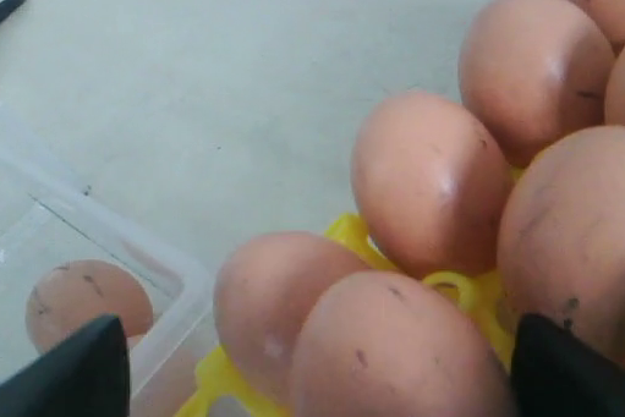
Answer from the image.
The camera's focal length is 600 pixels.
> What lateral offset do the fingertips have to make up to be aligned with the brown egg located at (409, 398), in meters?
Probably 0.013 m right.
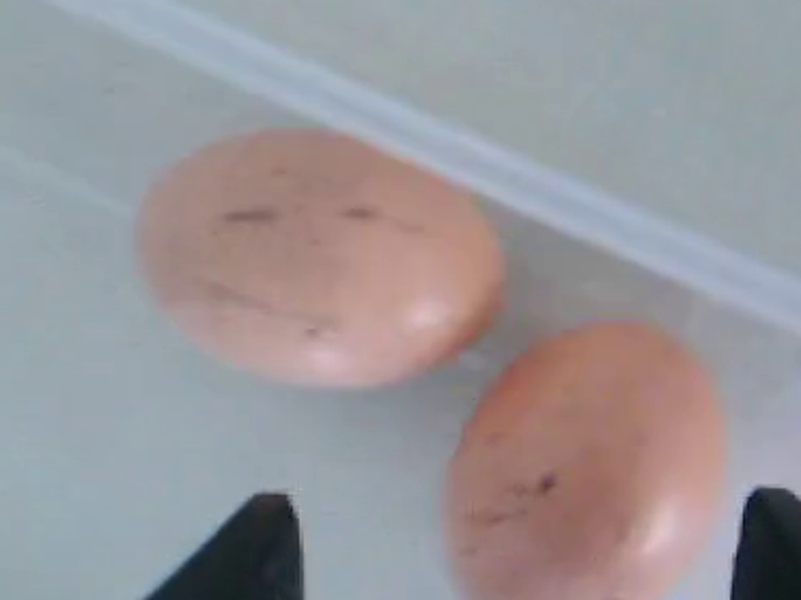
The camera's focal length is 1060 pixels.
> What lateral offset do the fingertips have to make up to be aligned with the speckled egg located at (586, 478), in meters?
Probably 0.010 m right.
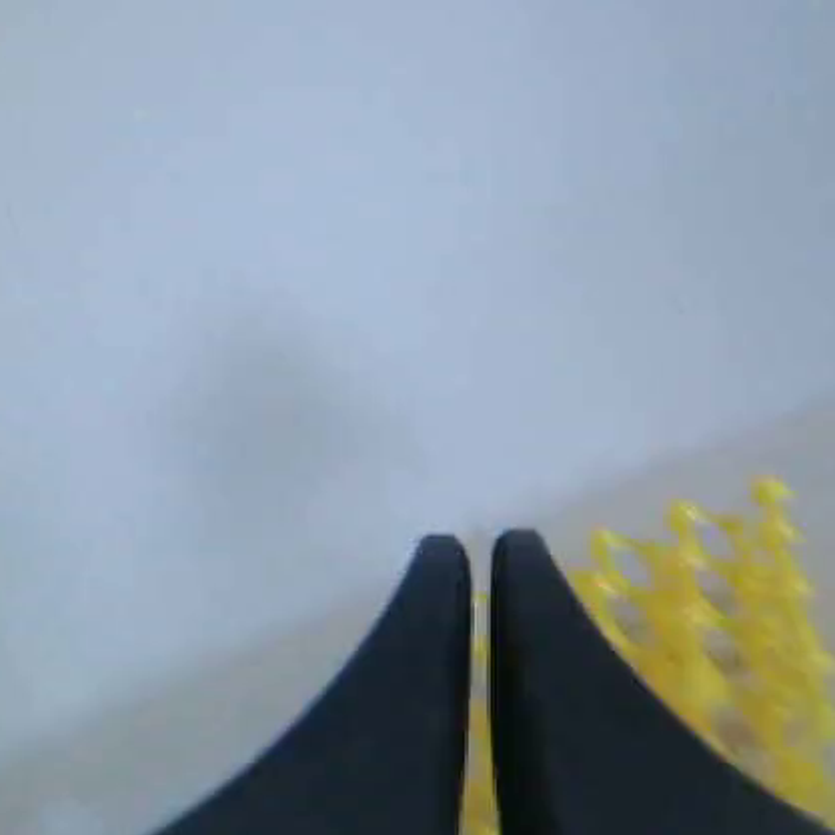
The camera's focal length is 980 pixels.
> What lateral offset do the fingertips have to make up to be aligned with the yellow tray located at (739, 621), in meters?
Probably 0.131 m right.
